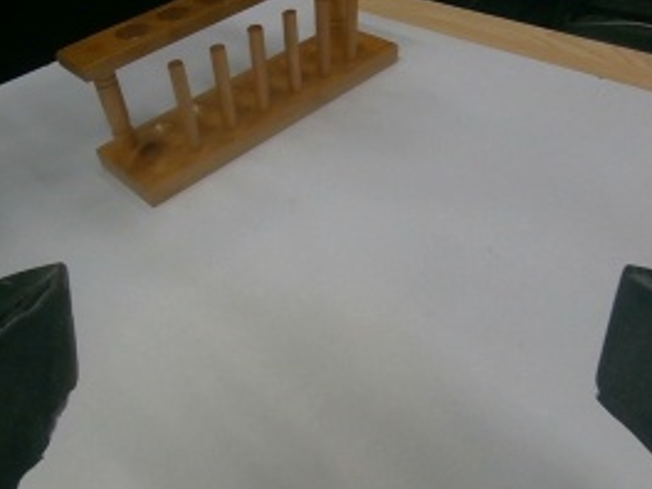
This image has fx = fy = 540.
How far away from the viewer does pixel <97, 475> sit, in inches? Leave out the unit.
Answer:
8.3
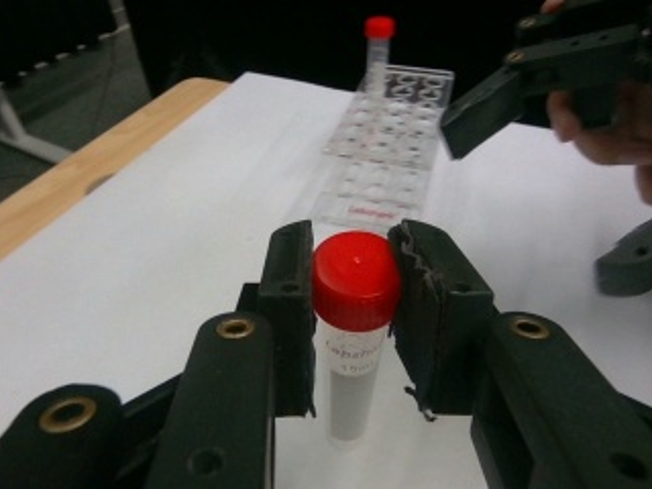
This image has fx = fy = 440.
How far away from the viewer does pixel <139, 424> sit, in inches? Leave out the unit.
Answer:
2.5
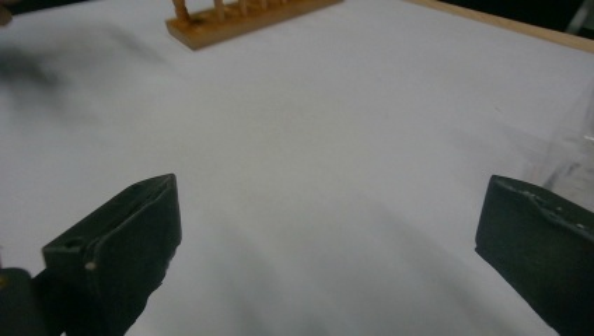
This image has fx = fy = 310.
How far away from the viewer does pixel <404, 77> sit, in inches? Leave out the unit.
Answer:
11.4
